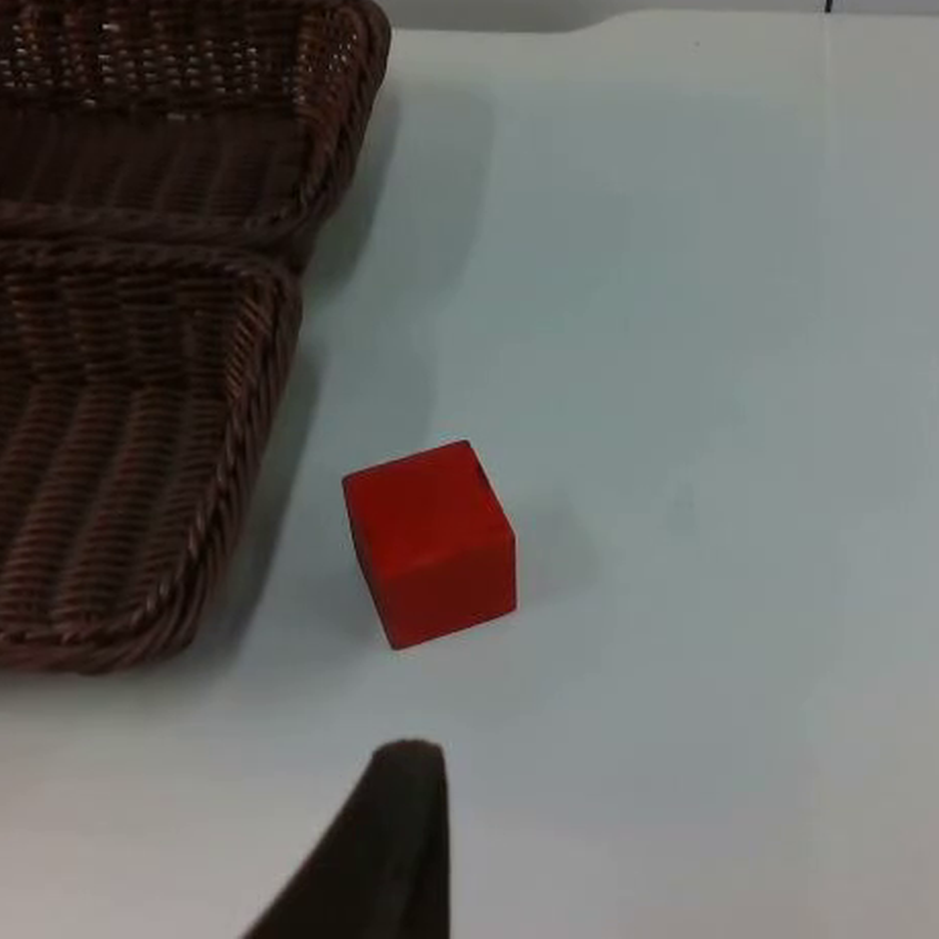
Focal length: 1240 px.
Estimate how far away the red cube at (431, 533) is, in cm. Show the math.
Real span ≈ 6.6 cm
Edges: (407, 457), (462, 628)
Span in the image = √((462 − 407)² + (628 − 457)²) = 180 px
Distance from the camera = focal length × real span ÷ span in the image = 1240 × 6.6 ÷ 180 = 45.5 cm
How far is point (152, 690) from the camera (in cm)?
45.1
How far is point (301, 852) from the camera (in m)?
0.409
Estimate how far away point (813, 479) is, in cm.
50.1
